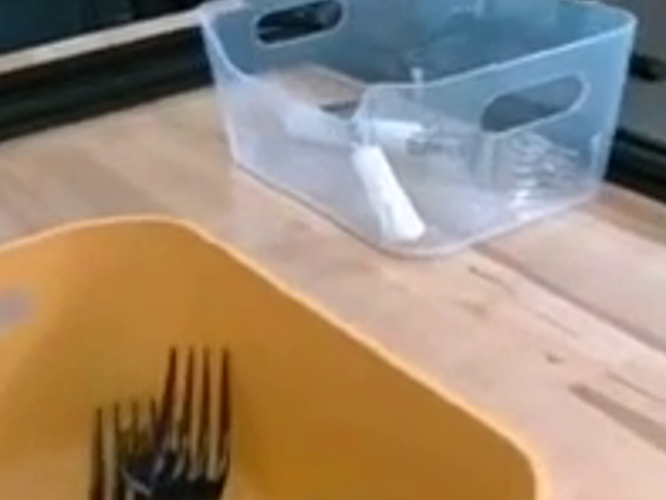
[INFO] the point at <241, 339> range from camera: 32.9 cm
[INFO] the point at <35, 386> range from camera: 34.0 cm
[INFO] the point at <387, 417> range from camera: 28.1 cm
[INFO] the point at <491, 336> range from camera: 43.4 cm
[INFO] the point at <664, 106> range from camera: 318.5 cm
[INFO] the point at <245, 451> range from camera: 33.7 cm
